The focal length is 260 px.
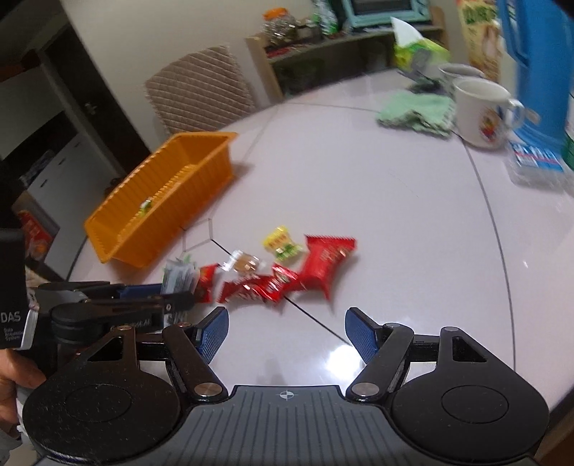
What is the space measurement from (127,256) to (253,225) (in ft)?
0.600

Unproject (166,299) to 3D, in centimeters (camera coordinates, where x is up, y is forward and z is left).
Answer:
(-4.5, 21.4, 10.5)

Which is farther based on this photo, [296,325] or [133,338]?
[296,325]

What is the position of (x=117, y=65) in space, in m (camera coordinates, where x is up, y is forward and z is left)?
(0.936, 0.927, 0.869)

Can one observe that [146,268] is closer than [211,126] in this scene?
Yes

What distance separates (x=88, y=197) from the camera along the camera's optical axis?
7.065ft

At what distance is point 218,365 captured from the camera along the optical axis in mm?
231

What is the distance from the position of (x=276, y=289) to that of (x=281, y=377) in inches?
3.12

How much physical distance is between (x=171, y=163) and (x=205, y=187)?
0.172 meters

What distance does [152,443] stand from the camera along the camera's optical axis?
1.40 inches

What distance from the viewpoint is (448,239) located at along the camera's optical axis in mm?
232

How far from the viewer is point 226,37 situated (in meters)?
0.997

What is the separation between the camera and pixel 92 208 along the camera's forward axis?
218.6 centimetres

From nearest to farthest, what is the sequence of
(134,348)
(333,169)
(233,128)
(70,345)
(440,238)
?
1. (134,348)
2. (70,345)
3. (440,238)
4. (333,169)
5. (233,128)

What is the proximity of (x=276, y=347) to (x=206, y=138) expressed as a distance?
368mm

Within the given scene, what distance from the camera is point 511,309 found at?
0.167 m

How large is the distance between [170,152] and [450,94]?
1.817 feet

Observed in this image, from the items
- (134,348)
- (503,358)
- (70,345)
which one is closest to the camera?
(134,348)

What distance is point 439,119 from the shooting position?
320 mm

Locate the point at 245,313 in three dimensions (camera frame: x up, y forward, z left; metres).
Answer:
(-0.066, 0.260, 0.041)

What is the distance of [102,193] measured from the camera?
7.881 ft

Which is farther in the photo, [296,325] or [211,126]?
[211,126]

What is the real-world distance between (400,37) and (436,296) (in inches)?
23.69
